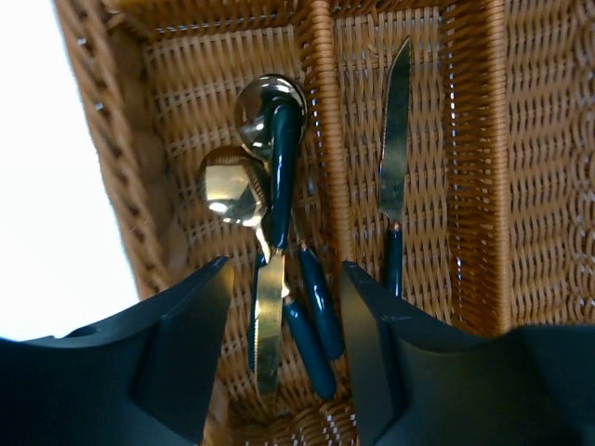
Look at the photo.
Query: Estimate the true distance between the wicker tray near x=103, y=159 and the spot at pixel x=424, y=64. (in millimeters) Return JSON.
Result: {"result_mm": 186}
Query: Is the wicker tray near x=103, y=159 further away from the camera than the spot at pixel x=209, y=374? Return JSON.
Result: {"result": true}
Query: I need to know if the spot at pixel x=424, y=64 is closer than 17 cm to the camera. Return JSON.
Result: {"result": false}
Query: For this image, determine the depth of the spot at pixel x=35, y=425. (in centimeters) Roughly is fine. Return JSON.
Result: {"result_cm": 4}
